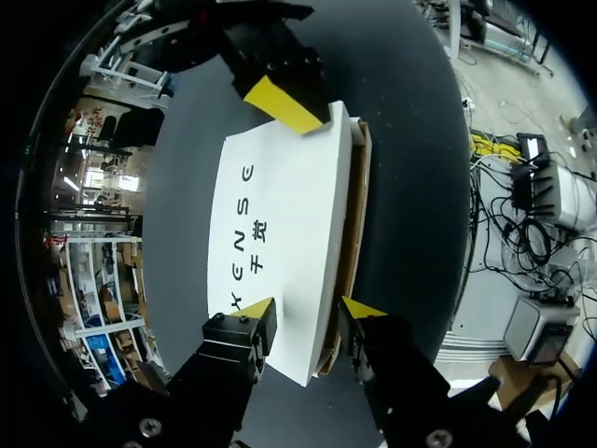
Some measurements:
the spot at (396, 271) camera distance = 5.7 in
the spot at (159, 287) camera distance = 15.3 in
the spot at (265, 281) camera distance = 5.2 in
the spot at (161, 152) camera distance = 15.6 in
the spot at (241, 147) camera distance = 6.5 in
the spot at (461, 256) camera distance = 4.7 in
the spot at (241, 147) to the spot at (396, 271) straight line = 6.9 in
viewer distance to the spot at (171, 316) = 14.0 in
